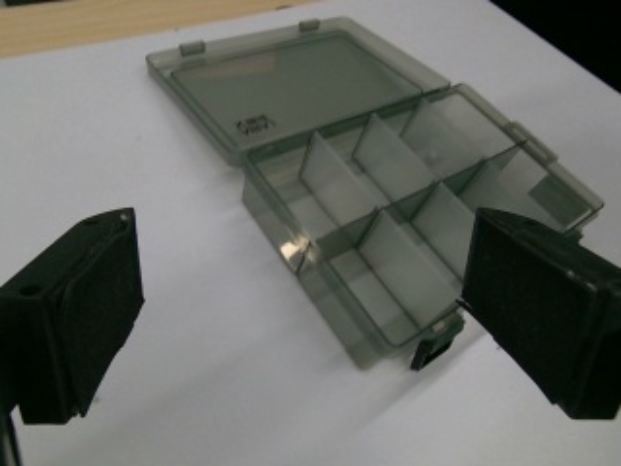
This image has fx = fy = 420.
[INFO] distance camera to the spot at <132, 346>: 201 millimetres
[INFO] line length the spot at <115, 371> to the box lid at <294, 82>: 253 millimetres
